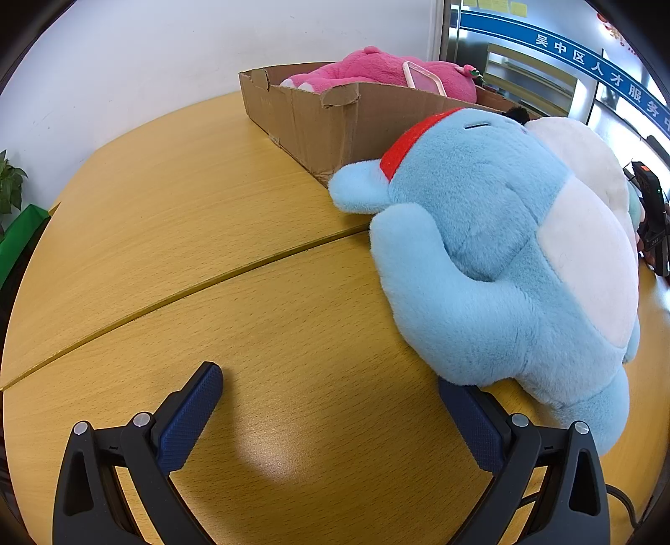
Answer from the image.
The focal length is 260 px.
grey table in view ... N
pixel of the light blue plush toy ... (x=493, y=267)
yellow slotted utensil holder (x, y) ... Not in view
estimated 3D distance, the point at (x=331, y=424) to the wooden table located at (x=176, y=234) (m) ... 0.18
